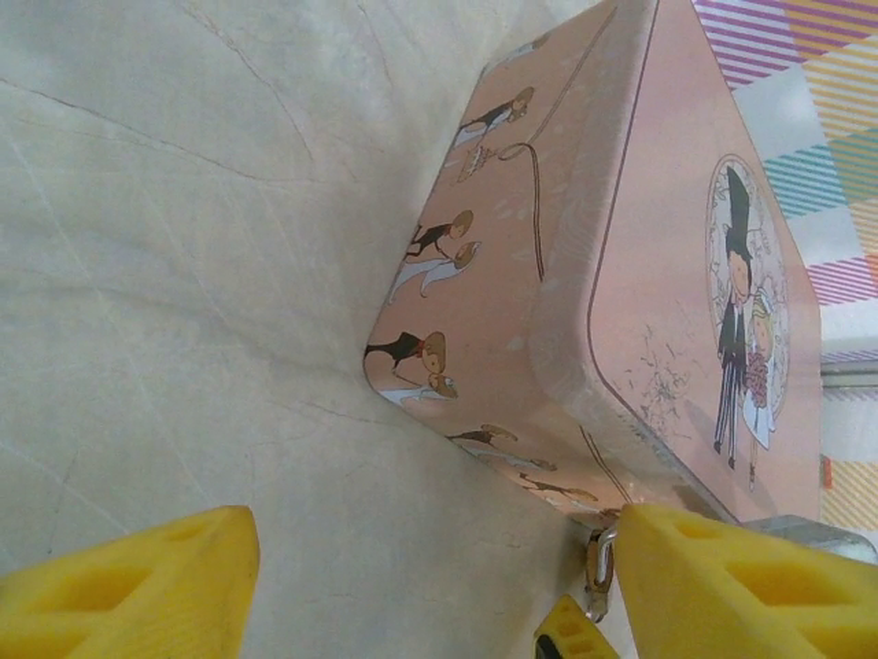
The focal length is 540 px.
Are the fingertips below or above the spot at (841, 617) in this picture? Above.
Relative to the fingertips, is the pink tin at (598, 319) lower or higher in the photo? Higher.
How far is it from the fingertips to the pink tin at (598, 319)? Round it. About 7 cm.
